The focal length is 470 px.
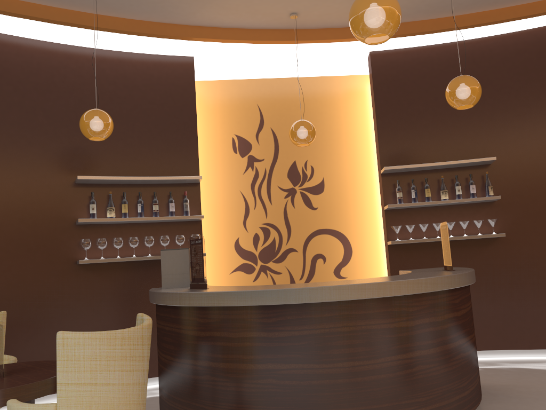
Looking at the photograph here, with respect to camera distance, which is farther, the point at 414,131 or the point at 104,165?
the point at 414,131

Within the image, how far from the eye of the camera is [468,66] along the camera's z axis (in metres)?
5.76

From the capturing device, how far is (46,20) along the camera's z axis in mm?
4813

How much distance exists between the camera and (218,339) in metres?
3.24

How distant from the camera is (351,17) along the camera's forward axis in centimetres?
268

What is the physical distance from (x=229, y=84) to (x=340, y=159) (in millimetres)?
1864

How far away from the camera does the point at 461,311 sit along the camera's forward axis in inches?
139

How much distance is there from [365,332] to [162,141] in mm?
3464

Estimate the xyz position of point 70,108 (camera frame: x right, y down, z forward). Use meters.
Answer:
(-2.22, -1.06, 5.17)

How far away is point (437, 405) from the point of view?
3188 millimetres

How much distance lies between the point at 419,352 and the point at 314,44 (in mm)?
3998

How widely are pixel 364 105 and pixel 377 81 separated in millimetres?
772

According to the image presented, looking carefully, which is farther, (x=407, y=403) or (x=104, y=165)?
(x=104, y=165)

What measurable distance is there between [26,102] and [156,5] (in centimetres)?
170

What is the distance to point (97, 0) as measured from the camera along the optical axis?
15.7ft

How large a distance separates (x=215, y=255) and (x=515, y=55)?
4.44m

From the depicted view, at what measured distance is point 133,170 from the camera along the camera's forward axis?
5.36m

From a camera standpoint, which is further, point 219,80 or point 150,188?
point 219,80

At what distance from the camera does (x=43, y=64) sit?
16.7 ft

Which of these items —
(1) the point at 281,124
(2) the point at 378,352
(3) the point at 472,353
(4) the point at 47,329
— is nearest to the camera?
(2) the point at 378,352

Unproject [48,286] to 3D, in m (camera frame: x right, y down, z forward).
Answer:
(-2.29, 0.84, 4.83)

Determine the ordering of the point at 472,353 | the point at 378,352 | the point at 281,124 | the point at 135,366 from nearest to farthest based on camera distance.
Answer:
1. the point at 135,366
2. the point at 378,352
3. the point at 472,353
4. the point at 281,124

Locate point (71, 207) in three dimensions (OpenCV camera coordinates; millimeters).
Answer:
(-2151, 31, 5040)
